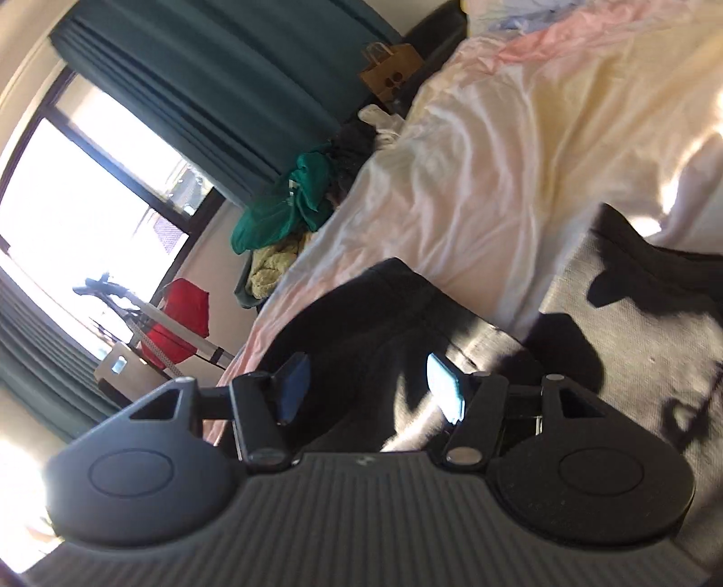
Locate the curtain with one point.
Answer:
[216, 76]

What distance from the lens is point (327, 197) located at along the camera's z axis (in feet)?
4.092

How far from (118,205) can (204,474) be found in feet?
6.671

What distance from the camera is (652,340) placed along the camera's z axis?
0.372 feet

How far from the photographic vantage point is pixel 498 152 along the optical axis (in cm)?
34.6

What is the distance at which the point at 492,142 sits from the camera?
36.3 cm

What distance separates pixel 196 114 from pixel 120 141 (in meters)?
0.548

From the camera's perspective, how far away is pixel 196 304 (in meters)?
1.248

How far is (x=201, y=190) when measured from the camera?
1.596 metres

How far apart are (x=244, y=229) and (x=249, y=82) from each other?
747mm

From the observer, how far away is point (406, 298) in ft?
0.892

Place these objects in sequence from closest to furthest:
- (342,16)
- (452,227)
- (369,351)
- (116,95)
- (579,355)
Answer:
(579,355) → (369,351) → (452,227) → (116,95) → (342,16)

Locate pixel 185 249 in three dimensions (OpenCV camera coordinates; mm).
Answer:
(-977, -170, 1609)

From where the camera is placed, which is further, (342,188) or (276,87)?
(276,87)

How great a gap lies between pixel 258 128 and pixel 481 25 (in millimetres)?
1145

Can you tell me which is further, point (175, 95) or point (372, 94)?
point (372, 94)

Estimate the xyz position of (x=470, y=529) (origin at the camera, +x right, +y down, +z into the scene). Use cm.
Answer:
(1.5, 3.7, 3.9)

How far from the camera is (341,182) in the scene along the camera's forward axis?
3.856 feet
